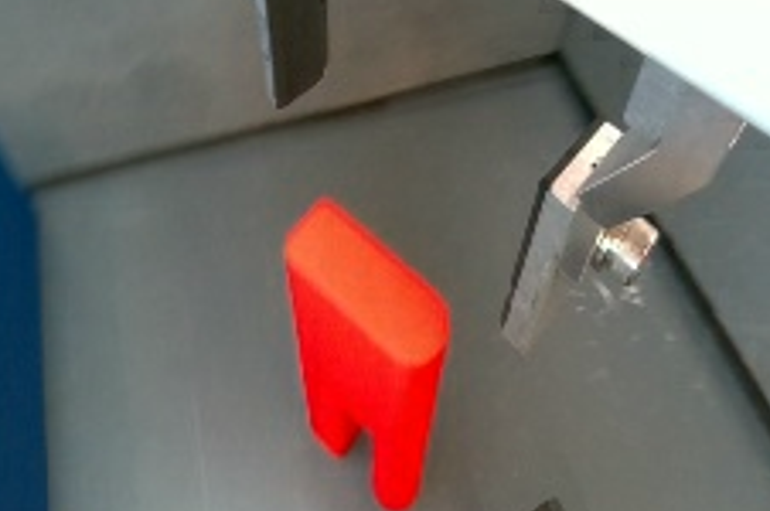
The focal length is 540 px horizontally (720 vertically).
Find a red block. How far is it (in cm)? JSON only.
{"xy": [373, 335], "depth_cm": 14.7}
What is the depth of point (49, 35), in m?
0.281
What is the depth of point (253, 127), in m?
0.312
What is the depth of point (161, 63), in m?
0.295
